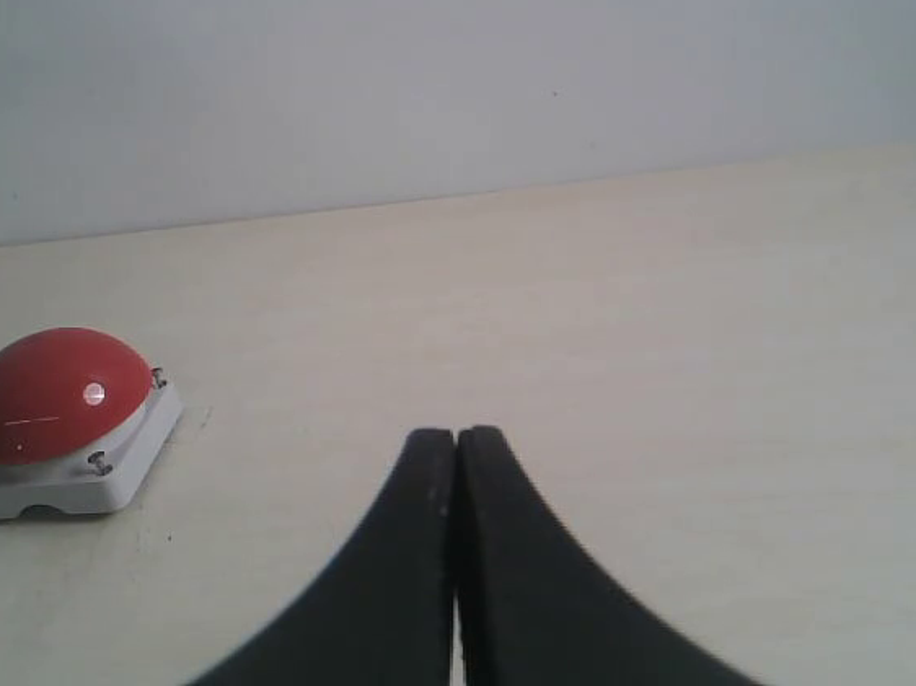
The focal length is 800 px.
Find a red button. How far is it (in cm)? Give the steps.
Pixel: (56, 395)
Edge pixels: (64, 327), (75, 514)
Apparent size = sqrt((75 - 64)^2 + (514 - 327)^2) = 187 px
Actual size: about 9.2 cm
Depth = focal length * actual size / apparent size = 800 * 9.2 / 187 = 39.4 cm
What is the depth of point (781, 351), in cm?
44.5
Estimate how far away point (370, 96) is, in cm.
62.7
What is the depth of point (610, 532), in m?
0.349
